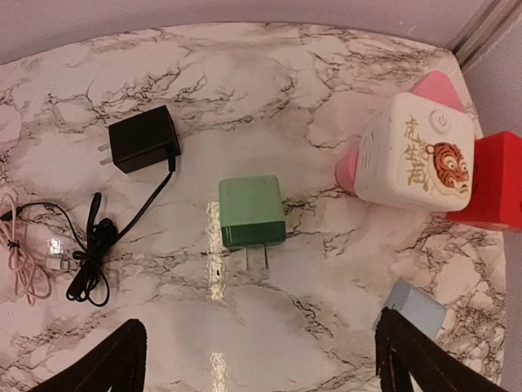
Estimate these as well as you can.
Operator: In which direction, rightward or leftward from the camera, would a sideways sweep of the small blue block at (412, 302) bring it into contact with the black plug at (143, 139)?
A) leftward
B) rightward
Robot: A
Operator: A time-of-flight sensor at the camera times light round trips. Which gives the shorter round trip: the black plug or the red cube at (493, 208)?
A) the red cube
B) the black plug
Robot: A
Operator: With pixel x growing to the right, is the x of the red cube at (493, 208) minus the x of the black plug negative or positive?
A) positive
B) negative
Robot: A
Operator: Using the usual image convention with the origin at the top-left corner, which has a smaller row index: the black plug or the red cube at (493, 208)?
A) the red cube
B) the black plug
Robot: B
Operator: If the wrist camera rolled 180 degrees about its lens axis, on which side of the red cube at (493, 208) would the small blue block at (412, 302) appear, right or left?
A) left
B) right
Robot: B
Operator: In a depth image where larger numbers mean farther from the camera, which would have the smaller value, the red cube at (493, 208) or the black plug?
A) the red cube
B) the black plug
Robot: A
